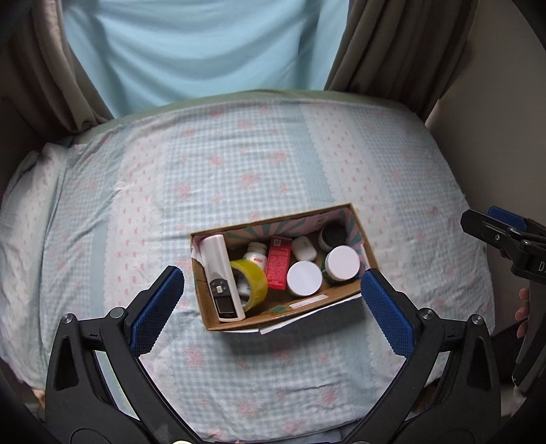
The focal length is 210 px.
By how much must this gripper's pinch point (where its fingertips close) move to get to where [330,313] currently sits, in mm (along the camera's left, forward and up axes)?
(-115, 247, -147)

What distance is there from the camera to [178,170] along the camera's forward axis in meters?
0.485

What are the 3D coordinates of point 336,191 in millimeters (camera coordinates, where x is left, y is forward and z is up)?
(-158, 498, 74)

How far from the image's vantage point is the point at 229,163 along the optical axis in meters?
0.504

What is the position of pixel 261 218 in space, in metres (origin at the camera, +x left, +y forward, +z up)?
(0.023, 0.441, 0.006)

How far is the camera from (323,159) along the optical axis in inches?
21.04

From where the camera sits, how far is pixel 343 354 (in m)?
0.345

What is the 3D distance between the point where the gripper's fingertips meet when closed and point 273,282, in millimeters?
226

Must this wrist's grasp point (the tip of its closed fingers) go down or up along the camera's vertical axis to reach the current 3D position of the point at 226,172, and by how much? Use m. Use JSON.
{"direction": "up", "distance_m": 0.153}

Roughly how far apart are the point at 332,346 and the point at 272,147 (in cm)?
49.6

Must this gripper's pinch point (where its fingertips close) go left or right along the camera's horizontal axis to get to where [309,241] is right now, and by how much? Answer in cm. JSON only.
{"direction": "right", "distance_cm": 7.1}

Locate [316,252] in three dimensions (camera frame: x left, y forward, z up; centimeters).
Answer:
(-8.5, 39.9, -6.0)

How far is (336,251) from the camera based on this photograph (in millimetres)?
358

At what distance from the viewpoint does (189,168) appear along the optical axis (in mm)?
490

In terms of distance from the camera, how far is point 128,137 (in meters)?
0.526

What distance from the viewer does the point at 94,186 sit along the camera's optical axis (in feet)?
1.436

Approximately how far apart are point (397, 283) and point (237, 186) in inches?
17.44

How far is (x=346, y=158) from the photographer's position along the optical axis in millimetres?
549

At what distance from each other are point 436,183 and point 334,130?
416 mm

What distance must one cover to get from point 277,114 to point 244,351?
0.636 m

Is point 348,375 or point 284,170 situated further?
point 284,170

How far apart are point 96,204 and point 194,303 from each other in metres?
0.390

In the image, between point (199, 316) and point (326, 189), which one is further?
point (326, 189)

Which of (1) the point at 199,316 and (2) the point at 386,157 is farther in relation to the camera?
(2) the point at 386,157

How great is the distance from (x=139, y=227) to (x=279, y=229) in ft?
1.047
